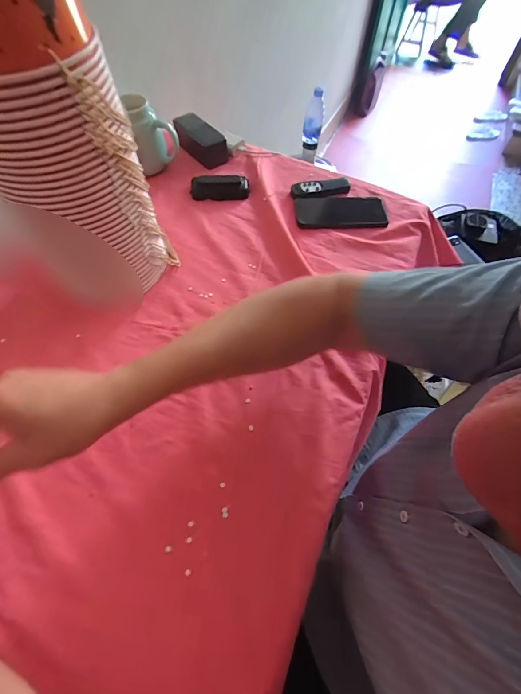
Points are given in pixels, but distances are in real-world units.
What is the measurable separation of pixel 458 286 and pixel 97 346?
43.4cm

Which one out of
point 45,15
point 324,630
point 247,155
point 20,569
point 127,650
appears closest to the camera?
point 45,15

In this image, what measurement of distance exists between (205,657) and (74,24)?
568mm

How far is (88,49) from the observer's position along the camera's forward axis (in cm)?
30.9

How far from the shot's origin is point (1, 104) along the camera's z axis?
0.942 ft

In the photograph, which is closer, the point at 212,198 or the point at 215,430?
the point at 215,430

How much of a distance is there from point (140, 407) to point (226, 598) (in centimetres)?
20.8

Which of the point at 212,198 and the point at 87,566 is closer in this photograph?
the point at 87,566

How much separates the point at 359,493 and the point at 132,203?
0.468 m

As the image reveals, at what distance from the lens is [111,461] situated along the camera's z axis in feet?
1.263

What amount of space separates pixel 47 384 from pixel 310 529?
0.295 metres

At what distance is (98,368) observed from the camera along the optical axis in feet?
1.475

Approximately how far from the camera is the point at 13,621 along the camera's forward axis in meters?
0.306

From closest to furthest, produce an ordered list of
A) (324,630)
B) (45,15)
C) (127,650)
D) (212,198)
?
1. (45,15)
2. (127,650)
3. (324,630)
4. (212,198)

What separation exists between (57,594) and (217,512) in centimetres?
16.3

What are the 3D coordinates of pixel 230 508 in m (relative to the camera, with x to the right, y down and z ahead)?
(-0.032, 0.176, 0.365)

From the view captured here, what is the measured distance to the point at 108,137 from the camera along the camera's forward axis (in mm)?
332

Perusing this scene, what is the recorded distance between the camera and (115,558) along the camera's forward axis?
335 millimetres

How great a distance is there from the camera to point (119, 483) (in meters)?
0.373

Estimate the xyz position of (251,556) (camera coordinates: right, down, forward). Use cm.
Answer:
(-0.9, 21.8, 34.9)

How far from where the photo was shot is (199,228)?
586 millimetres

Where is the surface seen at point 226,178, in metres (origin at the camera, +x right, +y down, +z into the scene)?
(-0.064, -0.318, 0.635)

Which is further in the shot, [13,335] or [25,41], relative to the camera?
[13,335]
